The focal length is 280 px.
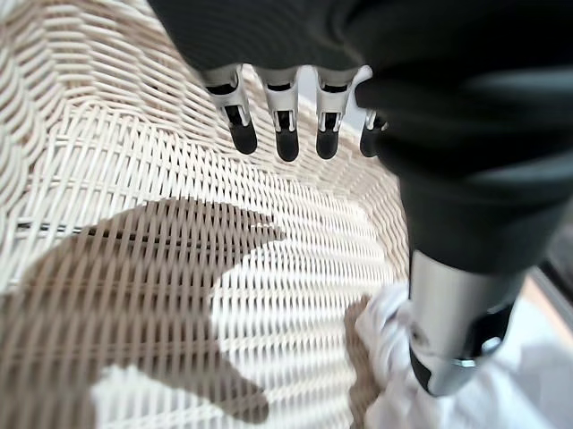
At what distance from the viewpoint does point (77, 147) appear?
0.568ft

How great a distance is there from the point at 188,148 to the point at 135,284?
11.9cm

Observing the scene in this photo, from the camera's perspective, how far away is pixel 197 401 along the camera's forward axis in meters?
0.146

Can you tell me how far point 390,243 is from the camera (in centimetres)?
31.7

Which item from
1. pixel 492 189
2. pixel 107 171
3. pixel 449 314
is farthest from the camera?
pixel 107 171

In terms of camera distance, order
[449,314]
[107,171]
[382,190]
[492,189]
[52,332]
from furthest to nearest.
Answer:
[382,190] > [107,171] > [52,332] > [449,314] > [492,189]

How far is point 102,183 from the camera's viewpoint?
0.565 feet

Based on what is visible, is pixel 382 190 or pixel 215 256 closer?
pixel 215 256

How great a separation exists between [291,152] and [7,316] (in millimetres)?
152

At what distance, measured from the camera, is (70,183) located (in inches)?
6.36

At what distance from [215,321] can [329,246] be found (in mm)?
133

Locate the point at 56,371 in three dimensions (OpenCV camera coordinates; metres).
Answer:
(-0.102, 0.061, 0.121)

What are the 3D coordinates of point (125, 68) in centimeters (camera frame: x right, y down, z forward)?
(-11.0, -10.7, 18.5)

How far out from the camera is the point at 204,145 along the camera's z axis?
235 mm

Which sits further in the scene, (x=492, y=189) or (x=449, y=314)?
(x=449, y=314)

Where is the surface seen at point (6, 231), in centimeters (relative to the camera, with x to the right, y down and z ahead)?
(-13.7, 0.0, 13.4)

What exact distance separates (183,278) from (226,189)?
0.279 feet

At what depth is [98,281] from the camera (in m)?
0.147

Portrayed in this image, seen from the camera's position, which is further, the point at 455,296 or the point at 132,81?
the point at 132,81

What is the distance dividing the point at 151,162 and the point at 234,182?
6.4 cm

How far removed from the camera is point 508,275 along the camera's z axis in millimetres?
61

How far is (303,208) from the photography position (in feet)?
0.895

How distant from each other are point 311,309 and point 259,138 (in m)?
0.153
